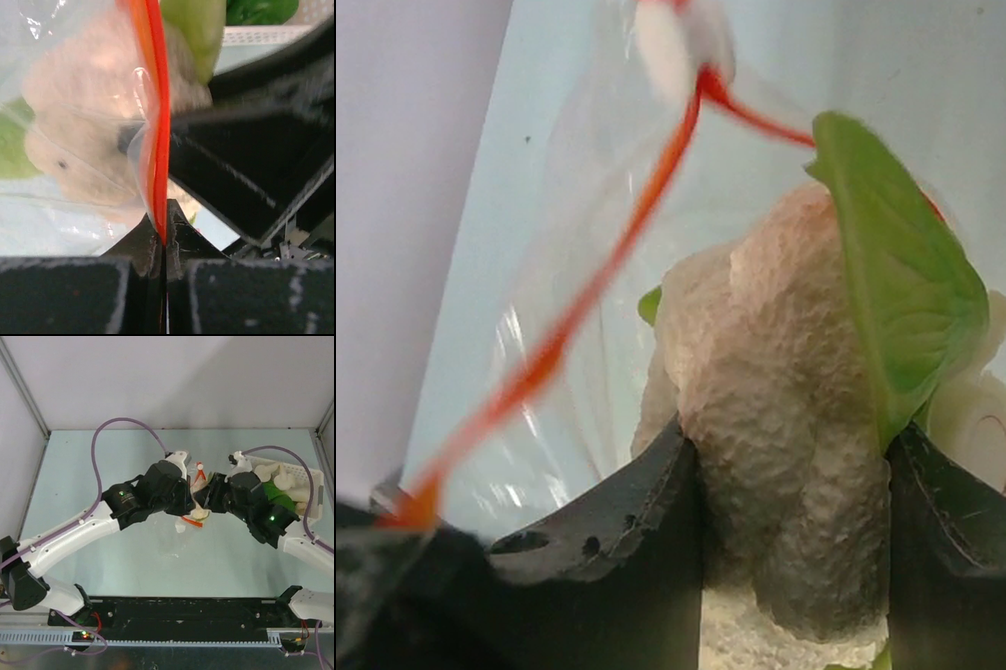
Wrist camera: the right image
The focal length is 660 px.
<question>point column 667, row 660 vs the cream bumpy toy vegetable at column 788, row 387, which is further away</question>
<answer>The cream bumpy toy vegetable at column 788, row 387.</answer>
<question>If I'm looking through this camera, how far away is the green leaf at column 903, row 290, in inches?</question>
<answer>I'd say 4.2 in.</answer>
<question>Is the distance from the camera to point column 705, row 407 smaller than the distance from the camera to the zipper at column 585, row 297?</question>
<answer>Yes.</answer>
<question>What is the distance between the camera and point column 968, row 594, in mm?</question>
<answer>About 58 mm from the camera.</answer>
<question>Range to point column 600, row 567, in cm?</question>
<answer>The depth is 6.4 cm.</answer>
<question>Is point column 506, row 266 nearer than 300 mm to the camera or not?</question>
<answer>No.</answer>
